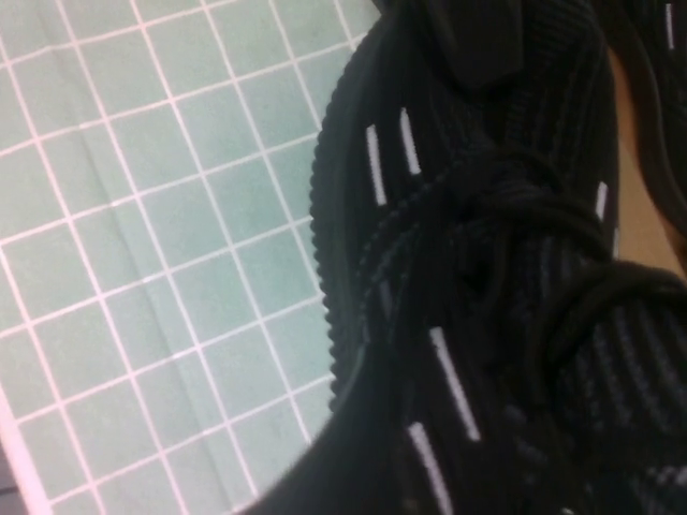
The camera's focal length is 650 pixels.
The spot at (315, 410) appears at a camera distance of 435 mm.
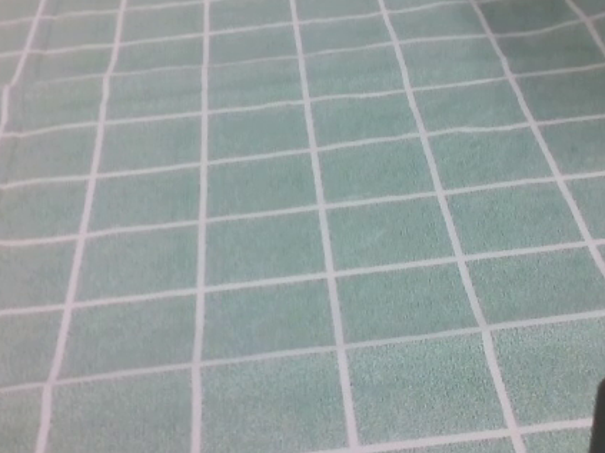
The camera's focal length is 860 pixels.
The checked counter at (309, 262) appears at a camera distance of 317 mm.
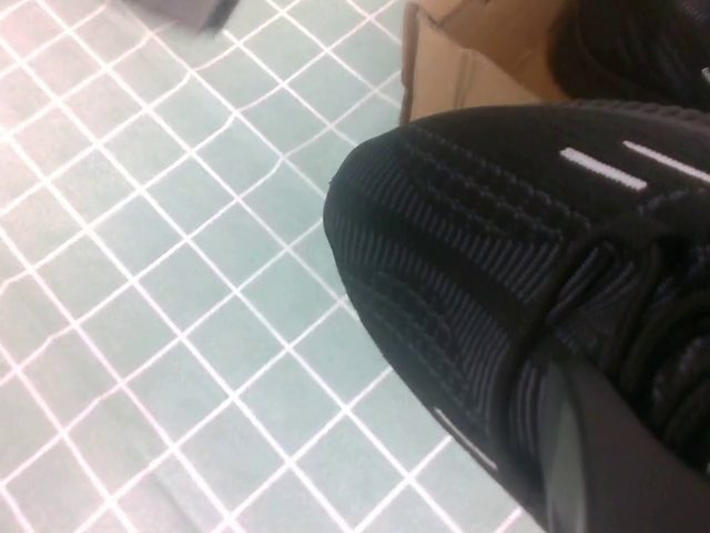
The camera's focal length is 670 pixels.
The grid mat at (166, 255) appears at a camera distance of 432 mm.
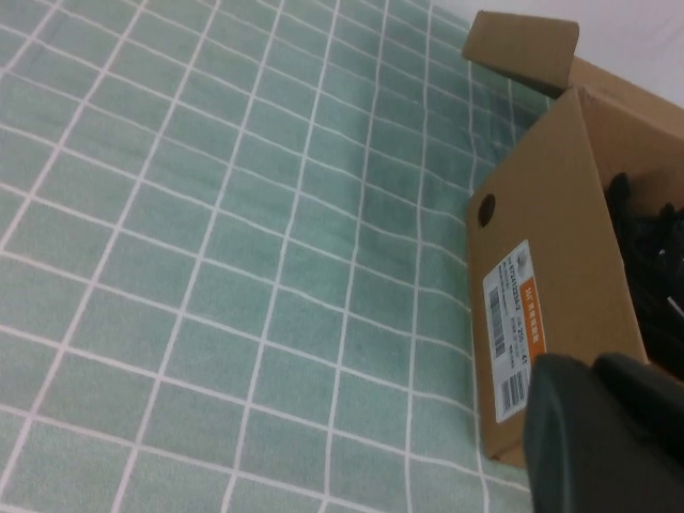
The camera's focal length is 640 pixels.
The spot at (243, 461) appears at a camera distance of 319 mm.
